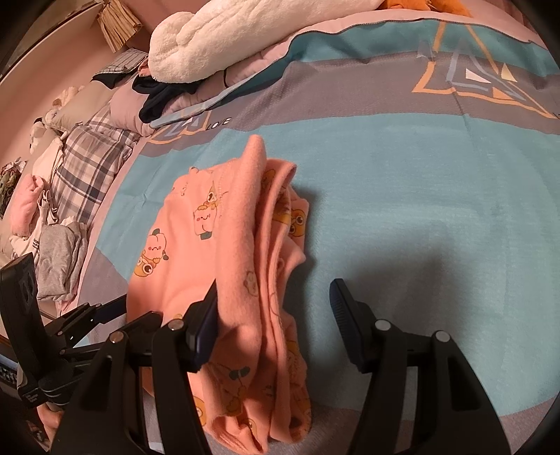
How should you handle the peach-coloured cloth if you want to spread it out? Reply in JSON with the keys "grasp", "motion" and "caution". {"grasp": "pinch a single layer near an edge or corner", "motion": "lift gently, shake loose, then lower it flat onto the sheet", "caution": "avoid pinching the bed sheet underneath"}
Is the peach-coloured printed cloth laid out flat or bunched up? It is bunched up, with loose folds and creases.
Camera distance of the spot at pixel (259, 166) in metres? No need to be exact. 0.10m
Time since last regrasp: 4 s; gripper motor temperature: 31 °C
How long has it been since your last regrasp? It has been 4 seconds since my last regrasp.
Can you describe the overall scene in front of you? I'm looking down at a bed-like surface covered with a teal and grey sheet that has orange geometric line patterns. A bunched-up, peach-coloured printed cloth is between my black gripper fingers, and another black gripper is partly visible at the left edge. Along the far and left sides there are more fabrics, including a fluffy cream piece and some plaid cloth.
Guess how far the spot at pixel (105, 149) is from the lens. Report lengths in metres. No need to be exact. 0.53m
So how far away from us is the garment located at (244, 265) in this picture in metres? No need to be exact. 0.09m
